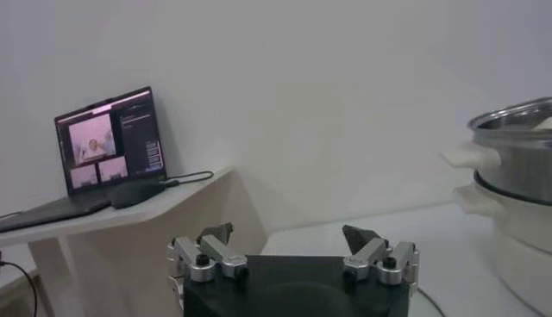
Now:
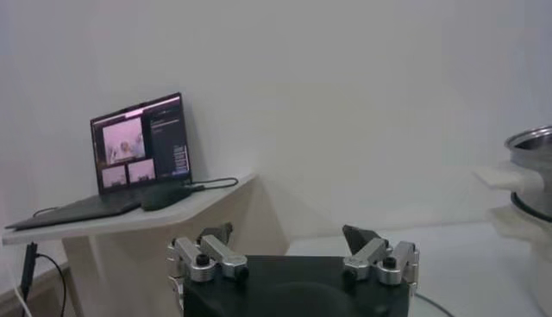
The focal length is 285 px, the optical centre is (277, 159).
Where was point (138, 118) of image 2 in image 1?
[106, 114]
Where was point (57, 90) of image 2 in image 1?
[14, 86]
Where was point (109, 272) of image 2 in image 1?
[83, 276]
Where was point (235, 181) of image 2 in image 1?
[211, 174]
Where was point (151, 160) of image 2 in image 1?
[122, 158]
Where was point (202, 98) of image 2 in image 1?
[173, 91]
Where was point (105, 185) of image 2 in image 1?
[75, 185]
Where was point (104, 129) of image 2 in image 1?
[70, 127]
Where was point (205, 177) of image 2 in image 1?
[180, 171]
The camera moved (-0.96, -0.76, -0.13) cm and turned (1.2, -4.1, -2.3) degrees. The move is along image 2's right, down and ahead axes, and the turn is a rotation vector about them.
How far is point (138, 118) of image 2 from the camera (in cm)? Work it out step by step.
Same point in image 1: (106, 114)
Lens distortion: small
With the camera's turn undone = (106, 114) rotated by (-1.2, 4.1, 2.3) degrees = (135, 116)
Parallax in x = 135 - 138 = -3 px, too small to triangulate
Depth by eye ≈ 83.4 cm
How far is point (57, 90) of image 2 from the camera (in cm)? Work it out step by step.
Same point in image 1: (14, 86)
Lens distortion: small
With the camera's turn undone = (14, 86) rotated by (-1.2, 4.1, 2.3) degrees = (53, 87)
Parallax in x = 53 - 57 = -4 px, too small to triangulate
Depth by eye ≈ 95.5 cm
